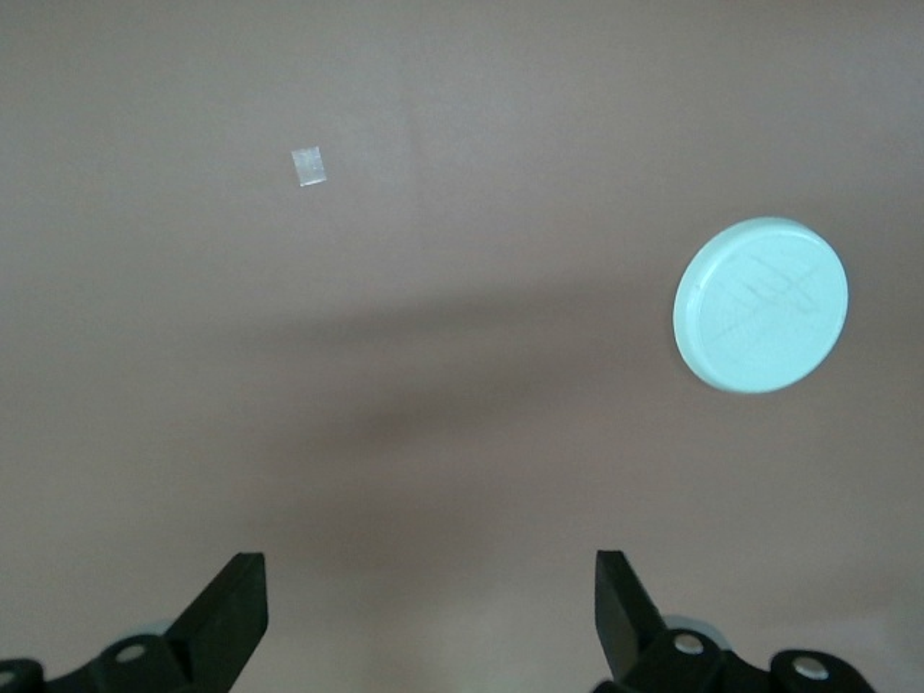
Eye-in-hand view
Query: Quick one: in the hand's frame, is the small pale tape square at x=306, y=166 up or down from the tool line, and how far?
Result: Just 198 mm up.
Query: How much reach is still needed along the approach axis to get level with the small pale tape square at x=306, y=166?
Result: About 353 mm.
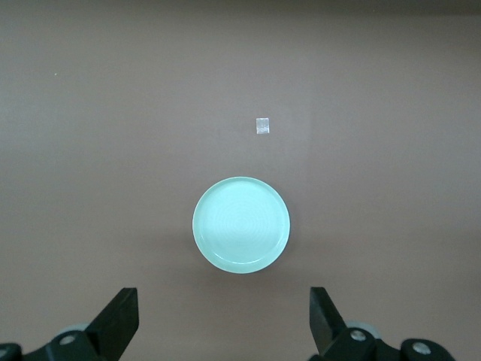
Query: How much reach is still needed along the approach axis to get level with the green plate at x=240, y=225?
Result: About 398 mm.
